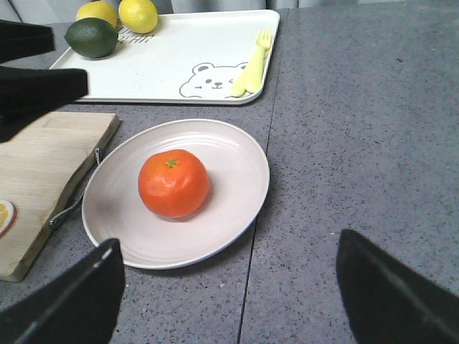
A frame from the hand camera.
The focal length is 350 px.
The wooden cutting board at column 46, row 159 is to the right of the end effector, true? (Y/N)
N.
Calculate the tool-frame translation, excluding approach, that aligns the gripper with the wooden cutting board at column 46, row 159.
Left by 23.1 cm, then down by 8.0 cm.
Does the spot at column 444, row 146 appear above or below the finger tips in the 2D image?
Above.
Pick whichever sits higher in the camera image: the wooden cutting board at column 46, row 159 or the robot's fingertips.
The wooden cutting board at column 46, row 159.
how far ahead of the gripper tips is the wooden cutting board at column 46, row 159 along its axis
31.9 cm.
